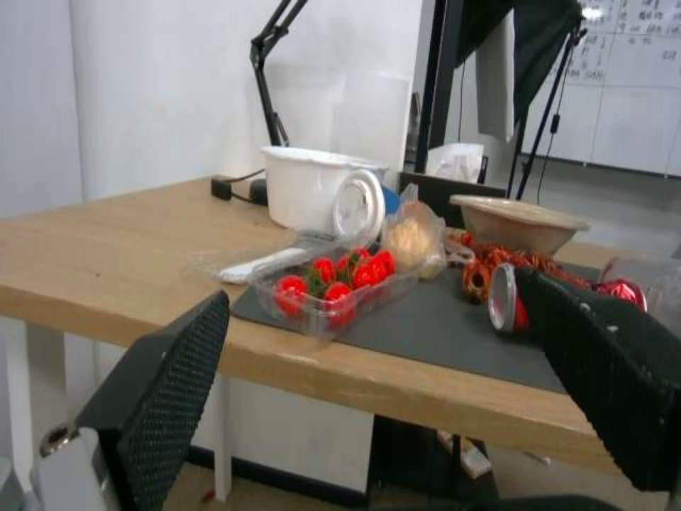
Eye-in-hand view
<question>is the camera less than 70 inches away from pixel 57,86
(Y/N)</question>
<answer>Y.</answer>
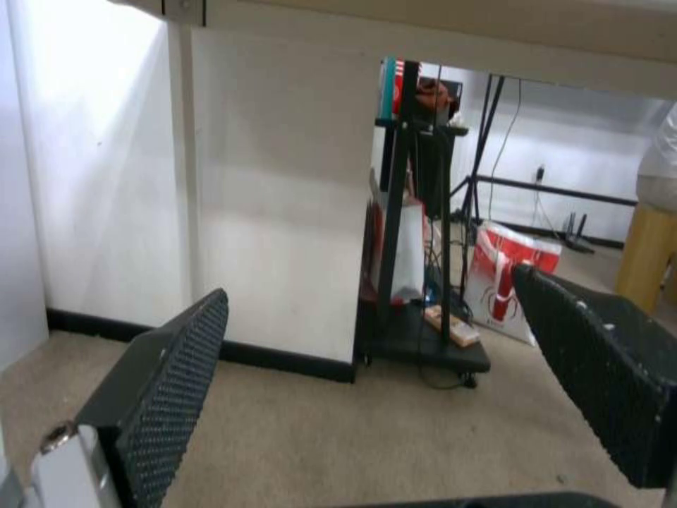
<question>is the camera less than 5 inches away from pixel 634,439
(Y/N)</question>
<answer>Y.</answer>
